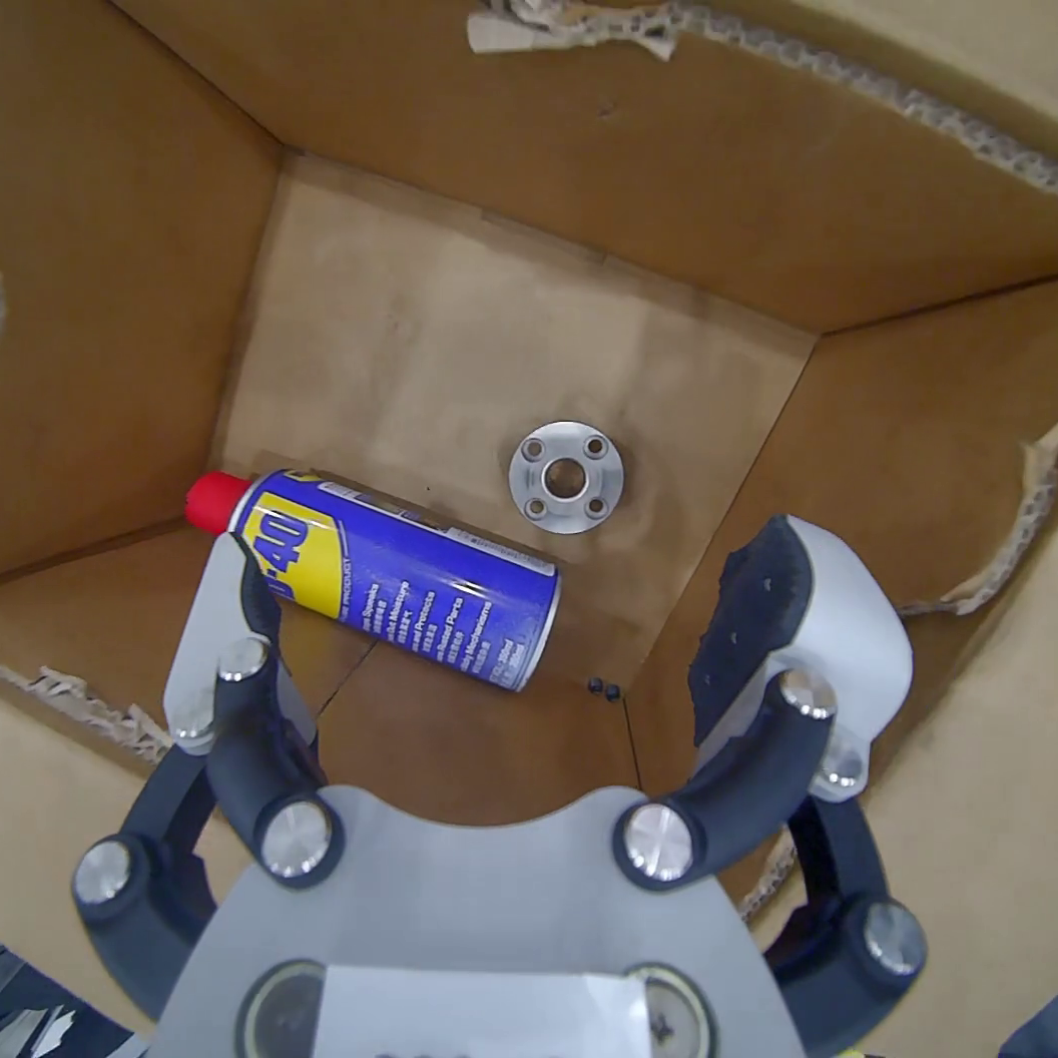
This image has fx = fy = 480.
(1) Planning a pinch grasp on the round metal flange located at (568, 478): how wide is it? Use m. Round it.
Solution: Roughly 0.06 m.
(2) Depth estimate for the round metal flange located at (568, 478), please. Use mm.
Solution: Roughly 244 mm.
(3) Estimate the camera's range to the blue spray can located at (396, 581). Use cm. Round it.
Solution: Roughly 22 cm.
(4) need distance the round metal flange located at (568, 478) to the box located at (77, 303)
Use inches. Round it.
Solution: Roughly 9 in.
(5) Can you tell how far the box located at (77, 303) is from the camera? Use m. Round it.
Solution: Roughly 0.18 m.
